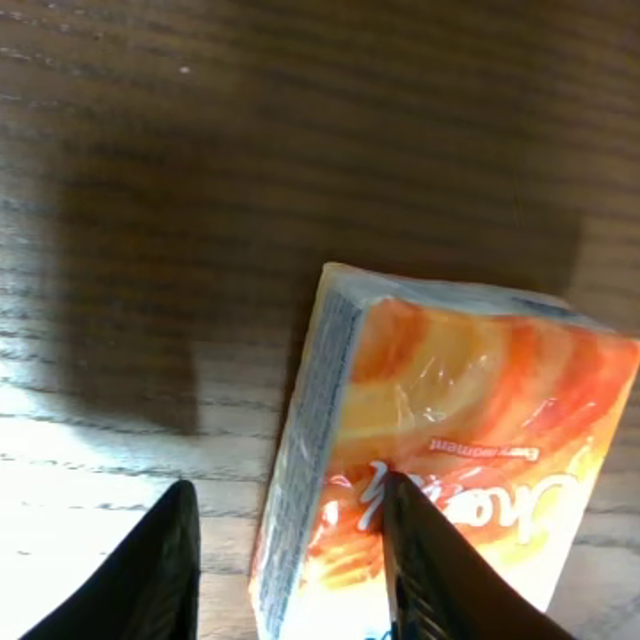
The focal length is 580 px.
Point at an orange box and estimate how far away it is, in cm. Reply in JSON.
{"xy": [464, 381], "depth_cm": 9.5}
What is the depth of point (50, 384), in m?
0.10
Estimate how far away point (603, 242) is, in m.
0.12
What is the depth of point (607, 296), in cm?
12.4
